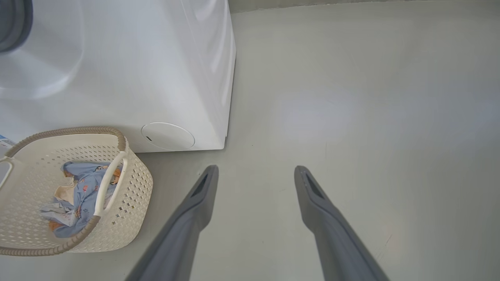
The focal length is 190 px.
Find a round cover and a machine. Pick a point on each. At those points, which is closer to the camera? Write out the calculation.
Round cover: at (168, 136), depth ≈ 39.0 cm
Machine: at (136, 70), depth ≈ 25.7 cm
Compare the depths: 25.7 < 39.0
Closer to the camera: machine
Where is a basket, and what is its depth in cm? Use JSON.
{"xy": [129, 183], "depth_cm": 33.1}
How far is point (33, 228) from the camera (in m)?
0.365
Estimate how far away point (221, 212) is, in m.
0.377
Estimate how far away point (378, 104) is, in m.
0.474
